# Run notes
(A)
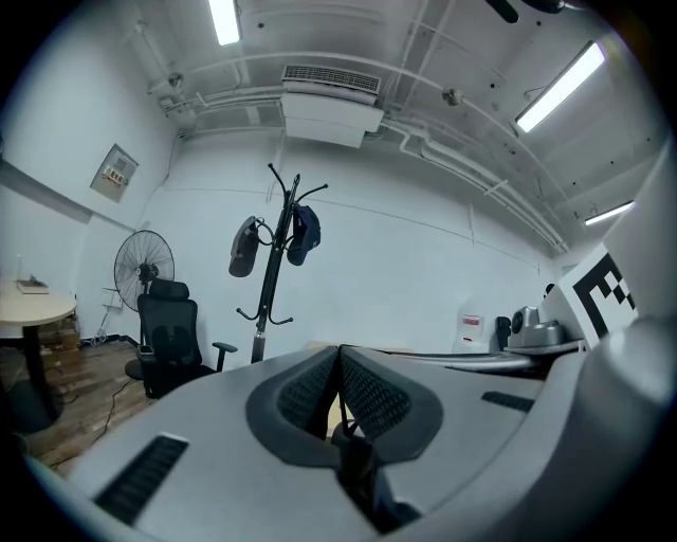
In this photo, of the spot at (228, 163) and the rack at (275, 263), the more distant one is the spot at (228, 163).
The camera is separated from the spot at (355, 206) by 5.6 ft.
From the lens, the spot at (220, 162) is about 5.2 ft away.
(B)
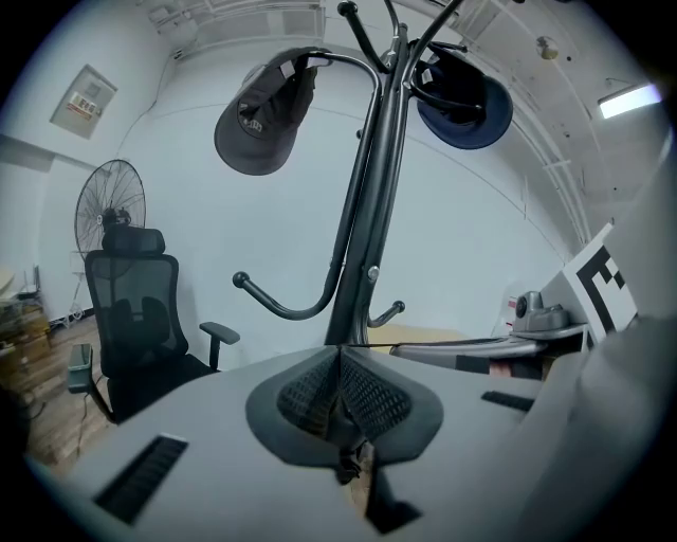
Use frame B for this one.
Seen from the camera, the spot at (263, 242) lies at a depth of 3.2 ft.
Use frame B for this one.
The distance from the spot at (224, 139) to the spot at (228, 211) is 3.3 ft.
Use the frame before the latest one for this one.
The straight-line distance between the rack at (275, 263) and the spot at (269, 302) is 0.6 ft.
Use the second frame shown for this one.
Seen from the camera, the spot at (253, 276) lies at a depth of 3.3 ft.
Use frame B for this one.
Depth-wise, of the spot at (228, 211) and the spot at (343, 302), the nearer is the spot at (343, 302).
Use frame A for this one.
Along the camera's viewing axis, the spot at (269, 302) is 2.1 ft out.
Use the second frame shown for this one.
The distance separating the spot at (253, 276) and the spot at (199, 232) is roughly 1.7 ft.
